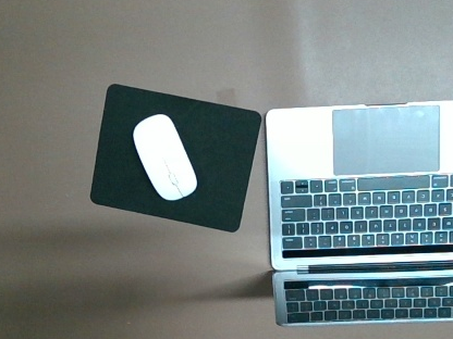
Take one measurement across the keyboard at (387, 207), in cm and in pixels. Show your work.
Actual size ≈ 9.4 cm
Edge pixels: (386, 176), (389, 247)
Size in pixels = sqrt((389 - 386)^2 + (247 - 176)^2) = 71 px
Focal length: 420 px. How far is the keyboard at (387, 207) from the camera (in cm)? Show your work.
Depth = focal length * actual size / size in pixels = 420 * 9.4 / 71 = 55.6 cm
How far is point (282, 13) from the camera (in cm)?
52.9
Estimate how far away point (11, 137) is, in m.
0.568
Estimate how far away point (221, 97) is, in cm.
54.5
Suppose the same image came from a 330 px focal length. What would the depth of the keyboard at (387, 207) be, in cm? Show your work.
Depth = focal length * actual size / size in pixels = 330 * 9.4 / 71 = 43.7 cm
